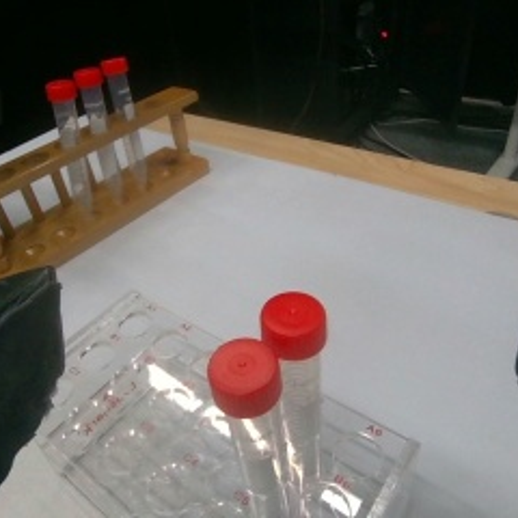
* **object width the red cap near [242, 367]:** 2 cm
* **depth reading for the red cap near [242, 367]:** 13 cm
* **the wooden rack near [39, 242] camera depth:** 40 cm
